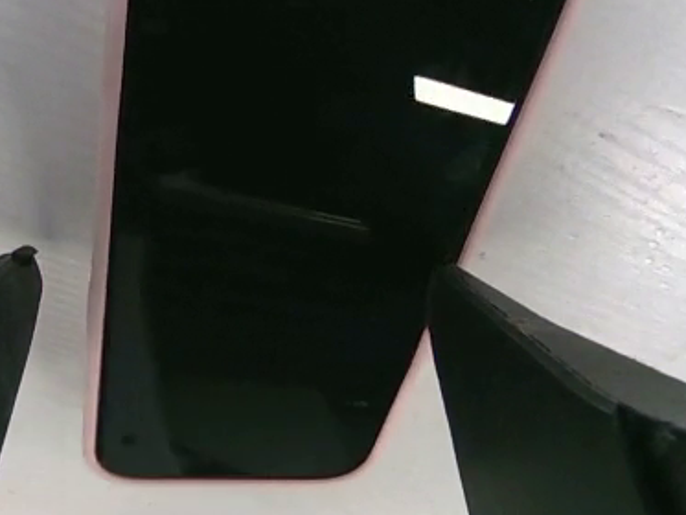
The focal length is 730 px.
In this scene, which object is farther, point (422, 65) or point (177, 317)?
point (177, 317)

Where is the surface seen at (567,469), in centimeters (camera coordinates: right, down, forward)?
(2.6, 2.4, 9.0)

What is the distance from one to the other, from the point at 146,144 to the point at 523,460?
8.1 centimetres

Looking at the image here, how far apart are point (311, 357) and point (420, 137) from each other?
2.39 inches

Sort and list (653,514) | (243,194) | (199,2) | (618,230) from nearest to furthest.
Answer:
(653,514) < (199,2) < (243,194) < (618,230)

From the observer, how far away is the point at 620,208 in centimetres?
16.1

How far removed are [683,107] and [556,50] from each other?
0.03m

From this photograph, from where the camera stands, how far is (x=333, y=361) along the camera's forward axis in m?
0.17

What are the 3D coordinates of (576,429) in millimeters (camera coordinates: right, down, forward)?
(26, 19, 87)

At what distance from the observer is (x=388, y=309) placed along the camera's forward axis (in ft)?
0.54

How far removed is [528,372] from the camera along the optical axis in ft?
0.33

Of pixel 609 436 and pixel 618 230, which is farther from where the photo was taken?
pixel 618 230

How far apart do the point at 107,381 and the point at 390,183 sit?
8.1 cm

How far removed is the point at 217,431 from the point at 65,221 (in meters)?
0.07

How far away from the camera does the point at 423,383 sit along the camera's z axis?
19.2 centimetres

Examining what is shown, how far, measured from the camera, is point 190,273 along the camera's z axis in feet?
0.49

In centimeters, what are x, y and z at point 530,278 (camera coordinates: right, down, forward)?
(4.2, 0.4, 17.2)

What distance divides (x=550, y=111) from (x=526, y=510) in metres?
0.08

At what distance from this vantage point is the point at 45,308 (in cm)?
16.8

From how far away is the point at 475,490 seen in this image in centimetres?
12.5

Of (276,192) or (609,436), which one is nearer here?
(609,436)

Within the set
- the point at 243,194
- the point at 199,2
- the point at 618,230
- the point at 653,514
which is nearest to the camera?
the point at 653,514

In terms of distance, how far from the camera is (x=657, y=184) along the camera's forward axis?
0.16 meters
